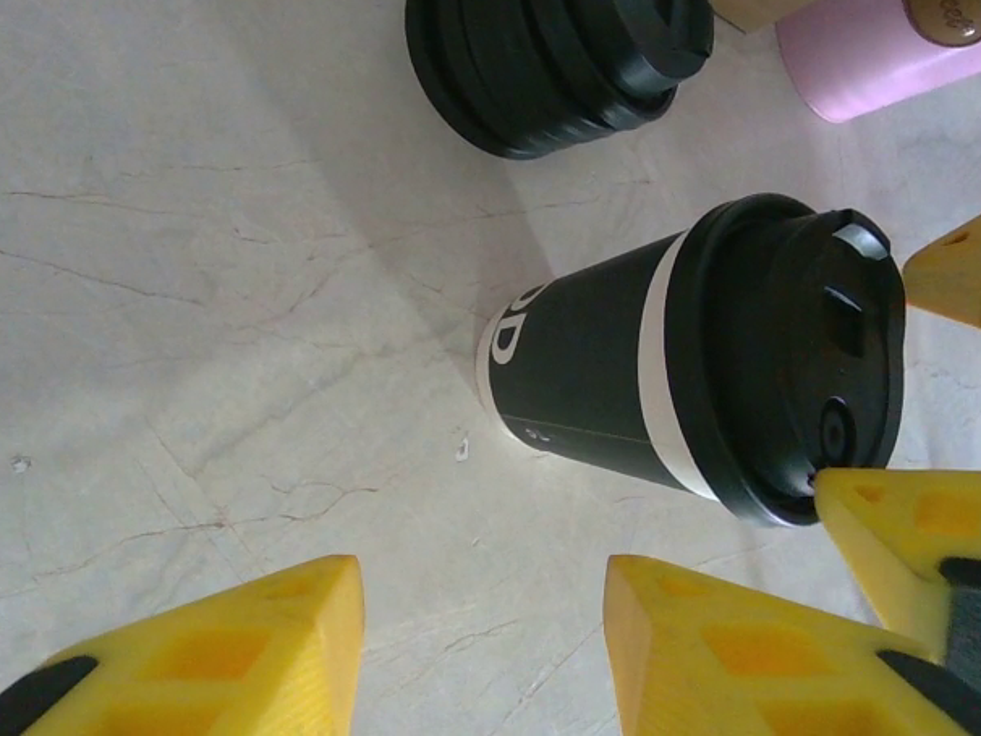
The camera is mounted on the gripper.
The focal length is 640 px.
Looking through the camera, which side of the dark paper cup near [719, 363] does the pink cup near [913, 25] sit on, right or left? Right.
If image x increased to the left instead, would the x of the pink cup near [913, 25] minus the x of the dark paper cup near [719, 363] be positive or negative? Negative.
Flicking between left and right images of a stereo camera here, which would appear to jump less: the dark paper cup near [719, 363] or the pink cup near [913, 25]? The pink cup.
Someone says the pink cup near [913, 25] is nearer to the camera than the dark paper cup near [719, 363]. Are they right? No.
